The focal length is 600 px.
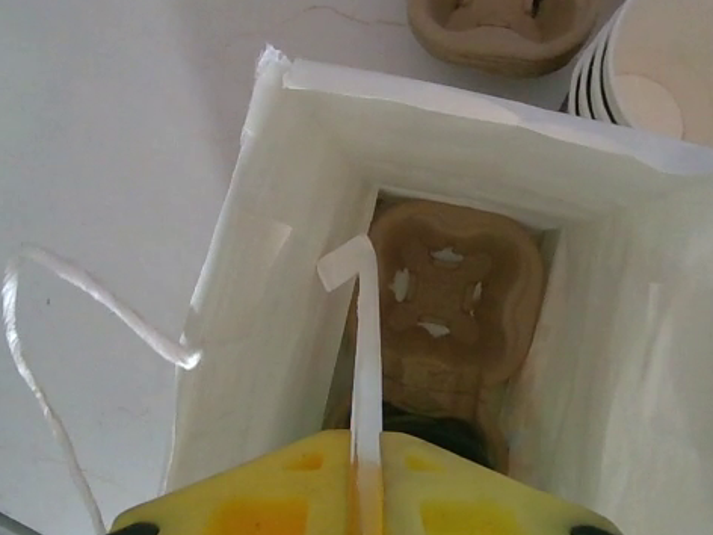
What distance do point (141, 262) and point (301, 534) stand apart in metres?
0.370

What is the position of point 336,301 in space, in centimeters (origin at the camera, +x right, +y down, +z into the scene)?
(-1.0, 1.7, 30.2)

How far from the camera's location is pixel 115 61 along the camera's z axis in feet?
1.336

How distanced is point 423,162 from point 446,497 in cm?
16.9

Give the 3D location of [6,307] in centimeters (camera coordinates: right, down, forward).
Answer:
(-24.5, 2.8, 41.4)

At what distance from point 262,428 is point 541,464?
0.154 meters

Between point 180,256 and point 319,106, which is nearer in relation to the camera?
point 319,106

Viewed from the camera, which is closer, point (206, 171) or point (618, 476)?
point (618, 476)

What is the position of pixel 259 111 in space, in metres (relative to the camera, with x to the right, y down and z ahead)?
(-0.022, -0.036, 0.134)

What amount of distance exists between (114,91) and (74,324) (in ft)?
0.537

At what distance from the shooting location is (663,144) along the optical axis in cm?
13.3

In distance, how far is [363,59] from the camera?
39.1 centimetres

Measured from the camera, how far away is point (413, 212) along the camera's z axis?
0.341 m

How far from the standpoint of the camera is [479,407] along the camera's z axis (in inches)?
13.53

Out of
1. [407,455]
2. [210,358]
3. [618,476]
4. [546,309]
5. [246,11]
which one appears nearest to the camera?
[407,455]

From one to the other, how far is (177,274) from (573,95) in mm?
271

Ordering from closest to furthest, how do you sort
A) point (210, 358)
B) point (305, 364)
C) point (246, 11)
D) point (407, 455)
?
point (407, 455) → point (210, 358) → point (305, 364) → point (246, 11)

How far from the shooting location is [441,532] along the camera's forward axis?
70 millimetres

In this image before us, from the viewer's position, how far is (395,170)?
0.261 m

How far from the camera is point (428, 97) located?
0.132 m

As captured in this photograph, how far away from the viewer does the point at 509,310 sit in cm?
34.1

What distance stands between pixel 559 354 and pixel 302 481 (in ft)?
0.820
